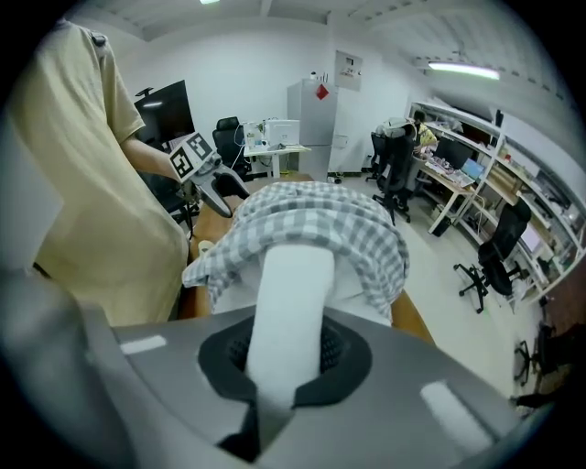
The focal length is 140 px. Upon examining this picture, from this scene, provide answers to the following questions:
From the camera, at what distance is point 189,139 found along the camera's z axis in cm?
19.3

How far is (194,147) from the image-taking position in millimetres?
202

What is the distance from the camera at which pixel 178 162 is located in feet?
0.654

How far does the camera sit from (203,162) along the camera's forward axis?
22.1 centimetres

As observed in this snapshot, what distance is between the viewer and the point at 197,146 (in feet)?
0.687

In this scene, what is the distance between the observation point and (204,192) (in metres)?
0.234

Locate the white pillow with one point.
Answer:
(345, 289)
